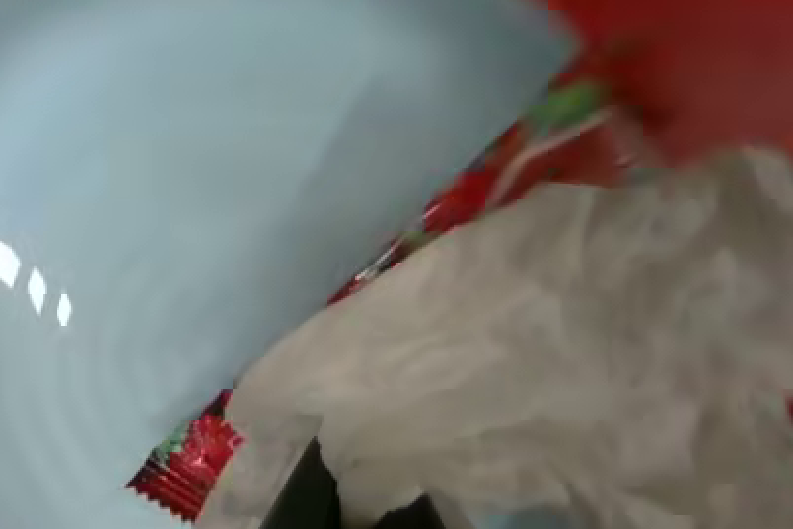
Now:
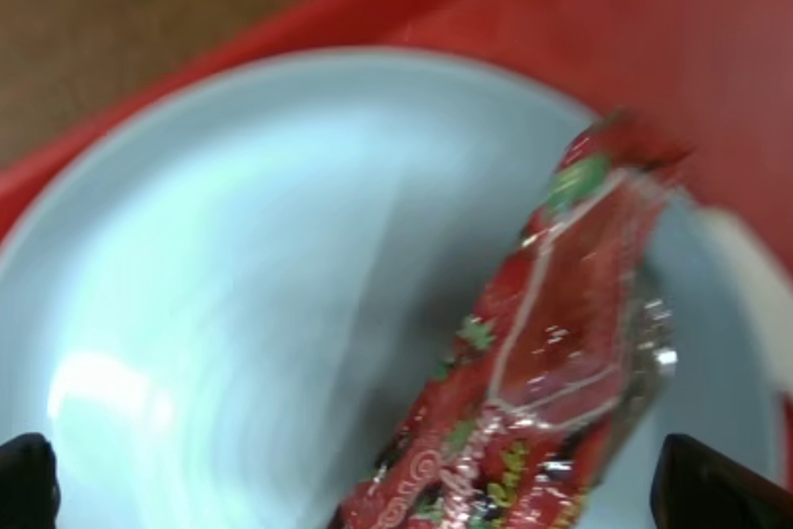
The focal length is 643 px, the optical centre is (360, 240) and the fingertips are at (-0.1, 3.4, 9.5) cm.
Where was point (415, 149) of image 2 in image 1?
[389, 49]
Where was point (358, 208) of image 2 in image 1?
[311, 101]
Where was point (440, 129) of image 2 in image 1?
[425, 31]
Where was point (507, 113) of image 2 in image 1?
[496, 33]
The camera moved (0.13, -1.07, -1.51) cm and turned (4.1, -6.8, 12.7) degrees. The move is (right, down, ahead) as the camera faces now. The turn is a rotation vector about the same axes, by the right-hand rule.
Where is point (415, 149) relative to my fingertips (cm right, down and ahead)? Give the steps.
Same point in image 1: (389, 49)
Lens distortion: small
Corrected for the turn = (389, 49) rotated by (-4.1, 6.8, -12.7) degrees = (427, 86)
Parallax in y = 86 - 149 = -63 px
Pixels from centre = 86 - 240 = -154 px
Depth = (focal length * move down - pixels from centre * move ahead) / parallax = (643 * (-1.07) - (-154) * (-1.51)) / (-63) = (-688.01 - 232.54) / (-63) = -920.55 / (-63) = 14.6 cm
Right of the camera = (x - centre x) * depth / focal length = (415 - 360) * 14.6 / 643 = 1.2 cm
Down from the camera = (y - centre y) * depth / focal length = (149 - 240) * 14.6 / 643 = -2.1 cm
Offset = (right, down, depth) - fingertips = (1.2, -2.1, 14.6) - (-0.1, 3.4, 9.5) = (1.3, -5.5, 5.1) cm
Is that point where the fingertips would close? no
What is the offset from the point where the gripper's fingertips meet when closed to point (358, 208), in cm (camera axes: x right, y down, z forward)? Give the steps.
Same point in image 1: (311, 101)
Lens distortion: small
Corrected for the turn = (311, 101) rotated by (-4.1, 6.8, -12.7) degrees = (363, 154)
Parallax in y = 154 - 208 = -54 px
Pixels from centre = 154 - 240 = -86 px
Depth = (focal length * move down - pixels from centre * move ahead) / parallax = (643 * (-1.07) - (-86) * (-1.51)) / (-54) = (-688.01 - 129.86) / (-54) = -817.87 / (-54) = 15.1 cm
Right of the camera = (x - centre x) * depth / focal length = (358 - 360) * 15.1 / 643 = 0.0 cm
Down from the camera = (y - centre y) * depth / focal length = (208 - 240) * 15.1 / 643 = -0.8 cm
Offset = (right, down, depth) - fingertips = (0.0, -0.8, 15.1) - (-0.1, 3.4, 9.5) = (0.1, -4.2, 5.6) cm
Is that point where the fingertips would close? no
